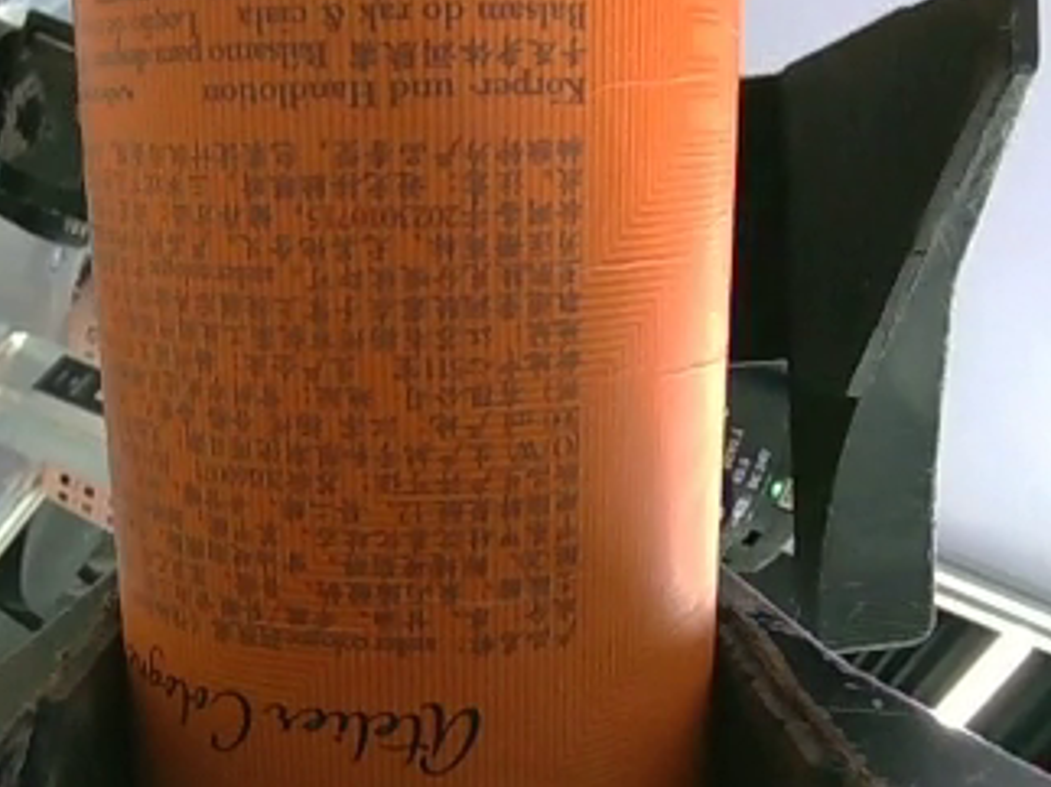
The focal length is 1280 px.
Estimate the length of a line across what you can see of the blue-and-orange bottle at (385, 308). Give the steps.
Physical span ≈ 4.8 cm
Edges: (102, 308), (727, 308)
Apparent span = 727 - 102 = 625 px
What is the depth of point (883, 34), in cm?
17.0
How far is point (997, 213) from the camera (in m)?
0.797
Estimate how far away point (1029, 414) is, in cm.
87.3
